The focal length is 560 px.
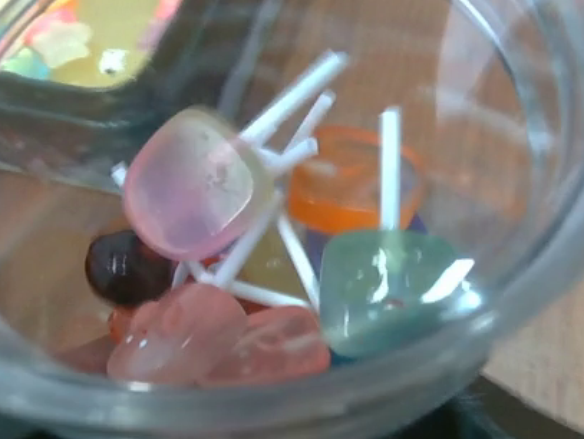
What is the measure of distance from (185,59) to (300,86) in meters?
0.042

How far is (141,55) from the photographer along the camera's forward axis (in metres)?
0.202

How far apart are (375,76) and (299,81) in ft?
0.087

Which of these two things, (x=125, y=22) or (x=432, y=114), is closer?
(x=432, y=114)

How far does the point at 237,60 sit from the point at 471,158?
8.7cm

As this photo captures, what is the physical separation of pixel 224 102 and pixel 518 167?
0.323 ft

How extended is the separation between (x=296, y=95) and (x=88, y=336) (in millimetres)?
101

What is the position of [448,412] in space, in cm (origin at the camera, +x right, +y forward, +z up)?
(2.4, 8.5, -3.0)

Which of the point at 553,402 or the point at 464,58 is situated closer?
the point at 553,402

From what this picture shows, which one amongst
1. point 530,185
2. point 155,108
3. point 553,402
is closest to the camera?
point 553,402

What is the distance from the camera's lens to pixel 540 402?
14.1cm

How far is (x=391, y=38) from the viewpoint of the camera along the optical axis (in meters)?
0.202

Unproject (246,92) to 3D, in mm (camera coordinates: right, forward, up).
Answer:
(-15, 193, 43)

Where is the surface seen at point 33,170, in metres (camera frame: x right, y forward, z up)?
(-0.086, 0.191, 0.016)

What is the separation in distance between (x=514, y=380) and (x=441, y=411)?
0.222 ft

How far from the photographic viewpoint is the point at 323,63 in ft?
0.651

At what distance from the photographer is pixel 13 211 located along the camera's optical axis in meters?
0.186

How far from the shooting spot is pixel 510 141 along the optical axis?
6.99 inches

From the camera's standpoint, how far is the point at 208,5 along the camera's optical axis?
21.0 centimetres

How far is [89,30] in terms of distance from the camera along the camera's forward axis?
21.0cm

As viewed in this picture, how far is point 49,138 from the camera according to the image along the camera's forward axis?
192 millimetres

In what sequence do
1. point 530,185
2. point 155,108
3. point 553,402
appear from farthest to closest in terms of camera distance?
point 155,108, point 530,185, point 553,402

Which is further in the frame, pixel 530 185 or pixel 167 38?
pixel 167 38
